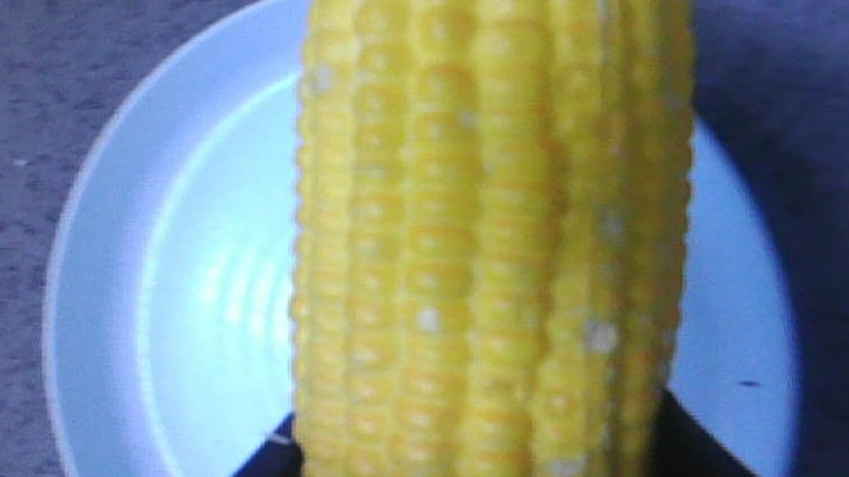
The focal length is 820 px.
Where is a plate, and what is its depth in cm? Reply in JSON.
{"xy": [166, 285], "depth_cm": 22.6}
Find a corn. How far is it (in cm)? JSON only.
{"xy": [498, 79], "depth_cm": 8.1}
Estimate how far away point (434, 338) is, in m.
0.081
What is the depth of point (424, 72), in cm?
8.2
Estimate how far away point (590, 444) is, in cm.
8.3
